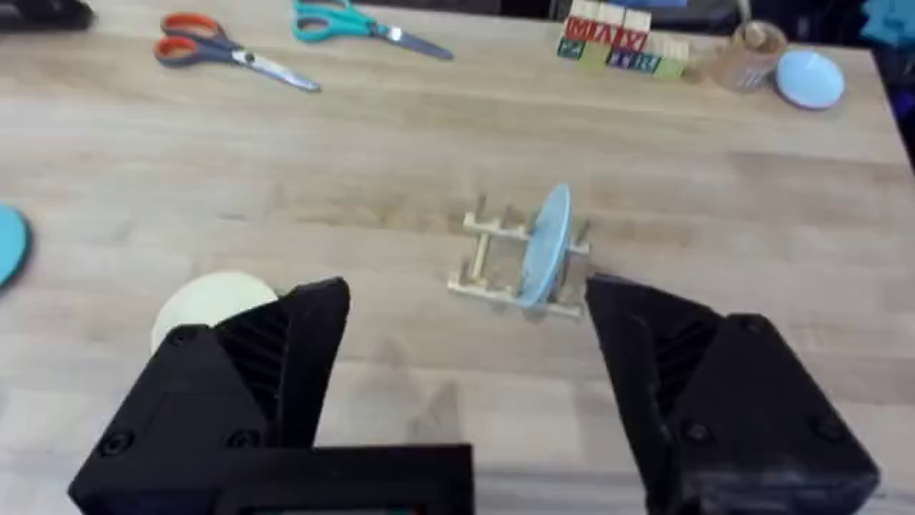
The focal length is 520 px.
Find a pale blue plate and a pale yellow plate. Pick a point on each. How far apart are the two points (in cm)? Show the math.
Pale blue plate: pixel (808, 73), depth ≈ 63.3 cm
Pale yellow plate: pixel (220, 293), depth ≈ 49.1 cm
Gap in the image plane ≈ 69.5 cm
Depth gap = 63.3 - 49.1 = 14.2 cm
Distance = √(gap in the image plane² + depth gap²) = √(69.5² + 14.2²) = 70.9 cm
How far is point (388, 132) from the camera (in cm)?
57.9
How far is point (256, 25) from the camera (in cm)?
63.5
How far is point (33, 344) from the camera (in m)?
0.463
